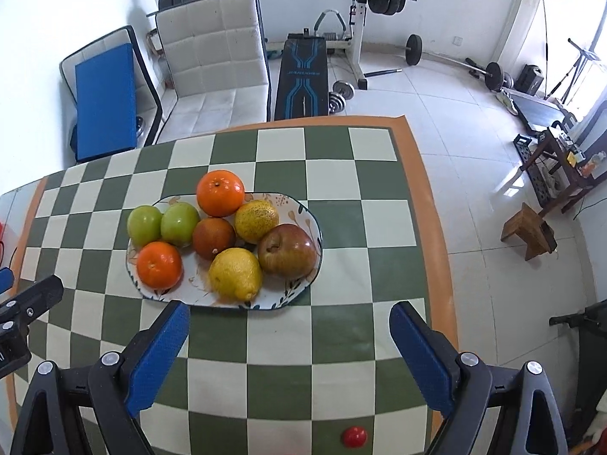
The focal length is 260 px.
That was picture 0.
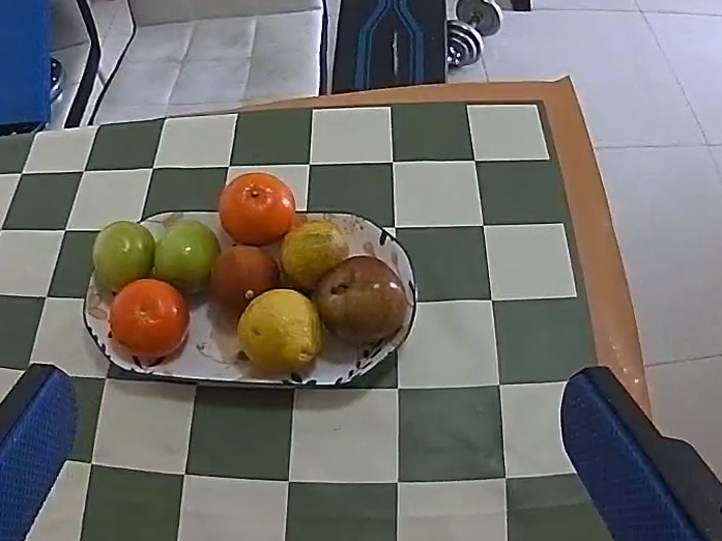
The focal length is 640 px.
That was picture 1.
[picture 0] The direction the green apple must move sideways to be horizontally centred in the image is right.
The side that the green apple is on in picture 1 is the left.
